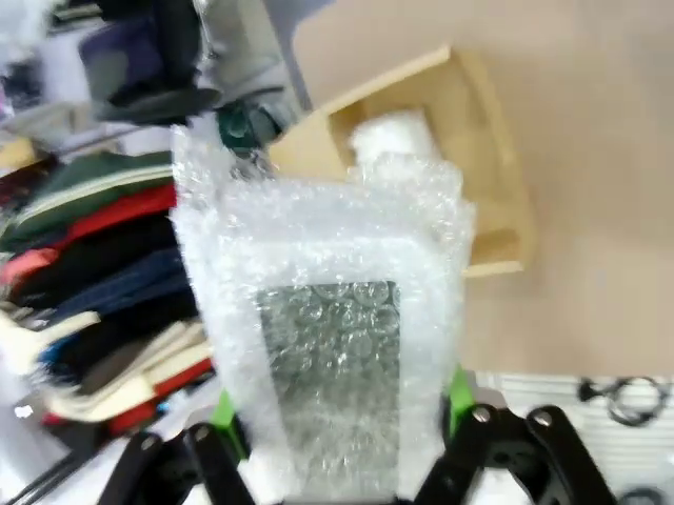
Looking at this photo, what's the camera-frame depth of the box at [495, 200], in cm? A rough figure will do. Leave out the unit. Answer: 45
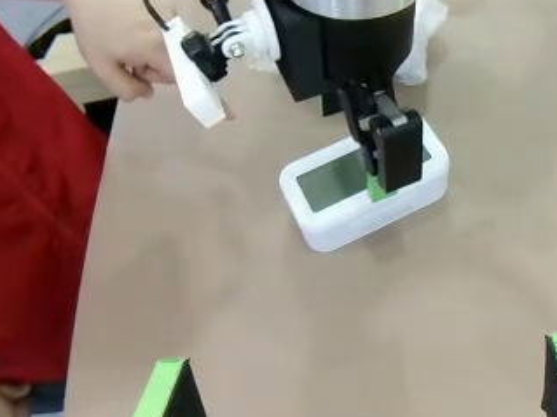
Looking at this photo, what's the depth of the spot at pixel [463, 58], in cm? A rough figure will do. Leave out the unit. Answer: 61
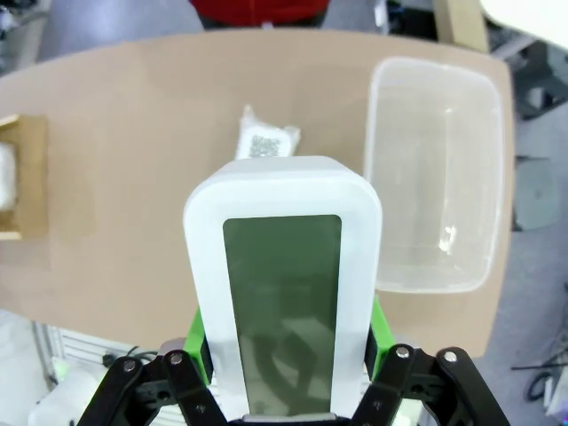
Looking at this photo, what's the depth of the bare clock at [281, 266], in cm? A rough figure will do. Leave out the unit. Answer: 10
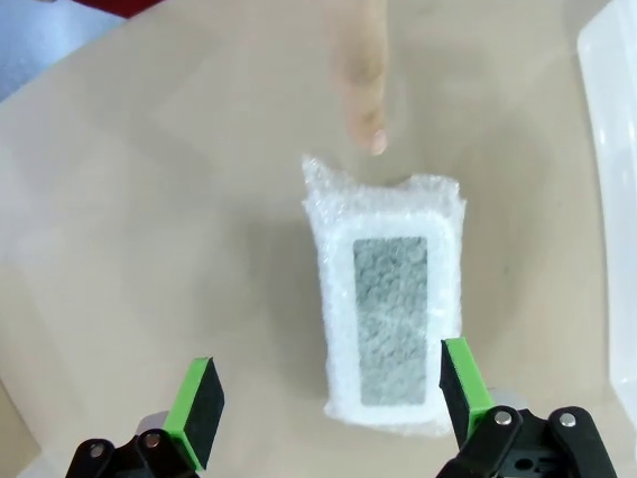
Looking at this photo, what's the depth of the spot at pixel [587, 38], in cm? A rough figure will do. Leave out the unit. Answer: 20
